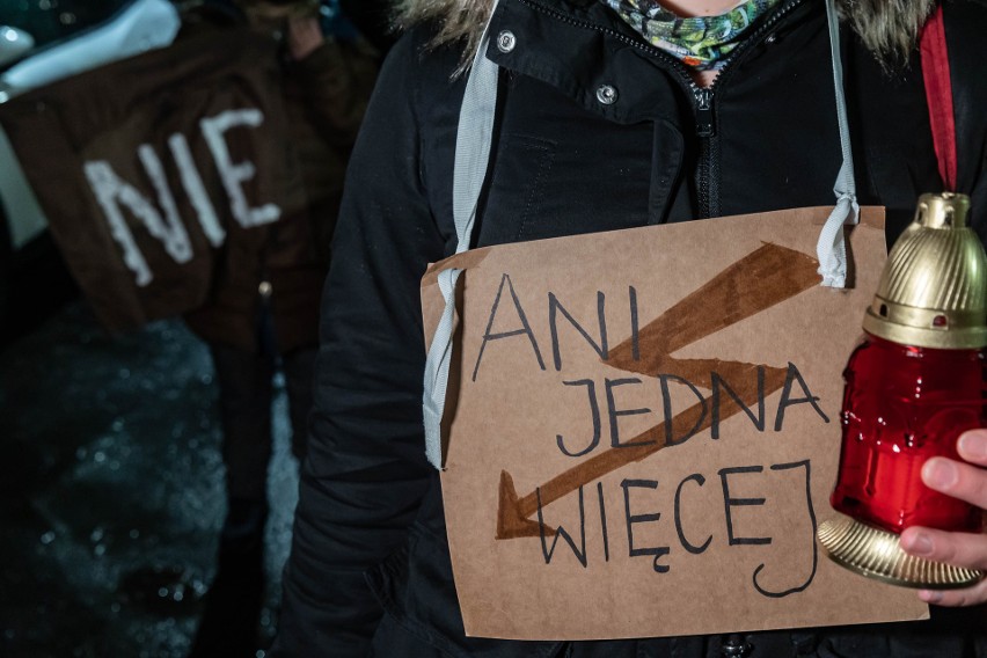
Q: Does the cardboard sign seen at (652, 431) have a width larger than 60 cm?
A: no
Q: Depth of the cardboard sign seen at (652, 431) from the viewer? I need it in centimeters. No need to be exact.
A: 107 cm
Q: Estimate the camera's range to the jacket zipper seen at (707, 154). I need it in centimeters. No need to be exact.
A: 109 cm
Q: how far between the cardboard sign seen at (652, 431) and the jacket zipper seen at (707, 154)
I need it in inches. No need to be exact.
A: 8 in
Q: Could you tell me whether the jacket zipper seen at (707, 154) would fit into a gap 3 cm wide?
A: yes
